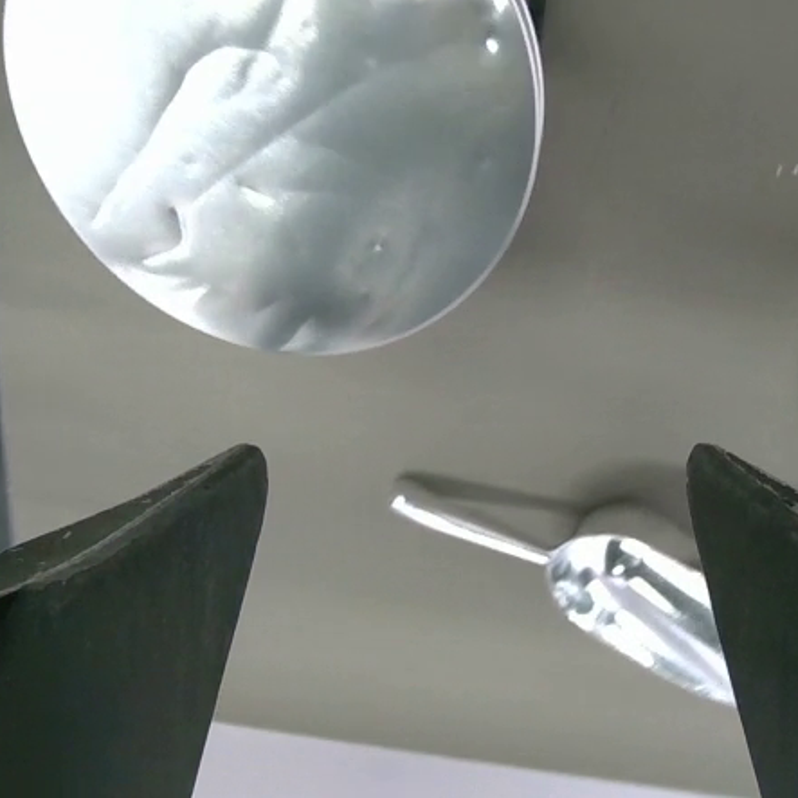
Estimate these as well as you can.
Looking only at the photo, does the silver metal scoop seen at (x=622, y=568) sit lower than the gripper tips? Yes.
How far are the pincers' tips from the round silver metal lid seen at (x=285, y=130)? Around 75 millimeters, I'd say.
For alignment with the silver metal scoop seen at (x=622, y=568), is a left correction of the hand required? no
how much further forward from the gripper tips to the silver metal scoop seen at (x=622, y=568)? About 32 millimeters, forward only.
